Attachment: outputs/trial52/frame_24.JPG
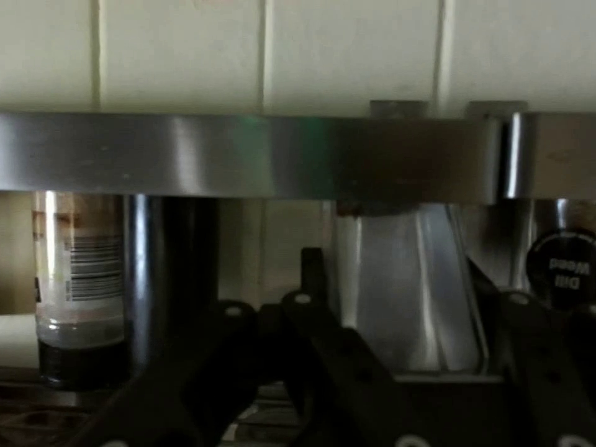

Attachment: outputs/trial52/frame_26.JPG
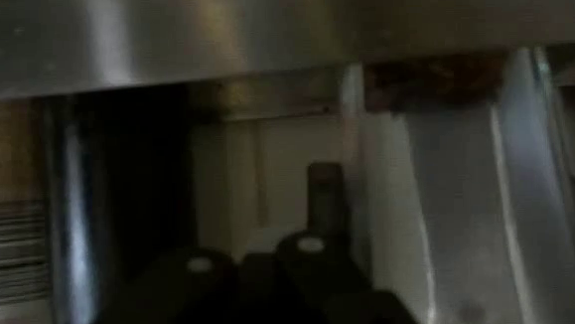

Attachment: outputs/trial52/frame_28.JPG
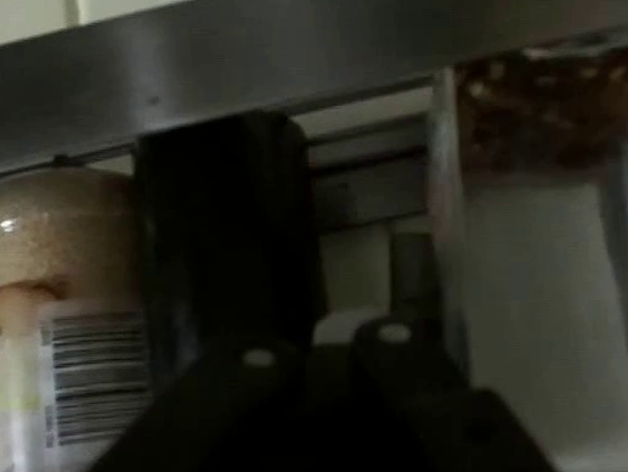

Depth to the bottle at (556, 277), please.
151 millimetres

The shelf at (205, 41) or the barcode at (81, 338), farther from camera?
the barcode

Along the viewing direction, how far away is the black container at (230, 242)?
186 millimetres

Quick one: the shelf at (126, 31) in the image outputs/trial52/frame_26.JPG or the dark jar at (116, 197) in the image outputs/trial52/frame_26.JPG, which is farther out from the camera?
the dark jar

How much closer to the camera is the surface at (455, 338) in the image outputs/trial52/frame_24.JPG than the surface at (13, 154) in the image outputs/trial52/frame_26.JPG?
63 millimetres

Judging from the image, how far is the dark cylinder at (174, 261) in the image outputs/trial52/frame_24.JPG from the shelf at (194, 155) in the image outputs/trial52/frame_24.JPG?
52 millimetres

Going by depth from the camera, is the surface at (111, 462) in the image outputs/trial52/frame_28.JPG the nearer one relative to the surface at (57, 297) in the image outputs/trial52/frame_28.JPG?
yes

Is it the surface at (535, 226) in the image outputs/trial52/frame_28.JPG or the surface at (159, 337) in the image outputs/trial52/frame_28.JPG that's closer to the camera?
the surface at (535, 226) in the image outputs/trial52/frame_28.JPG

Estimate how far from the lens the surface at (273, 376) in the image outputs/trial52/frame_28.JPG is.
116 millimetres

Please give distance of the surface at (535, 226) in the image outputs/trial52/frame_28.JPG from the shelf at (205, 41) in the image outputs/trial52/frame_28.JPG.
70 millimetres

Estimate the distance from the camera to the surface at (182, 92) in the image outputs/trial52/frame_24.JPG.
222 millimetres

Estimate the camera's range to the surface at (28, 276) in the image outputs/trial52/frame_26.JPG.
203 millimetres

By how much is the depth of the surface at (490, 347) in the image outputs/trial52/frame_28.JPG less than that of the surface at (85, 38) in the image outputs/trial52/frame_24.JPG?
74 millimetres

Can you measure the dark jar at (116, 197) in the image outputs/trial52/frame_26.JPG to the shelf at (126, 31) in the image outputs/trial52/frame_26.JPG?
46 millimetres

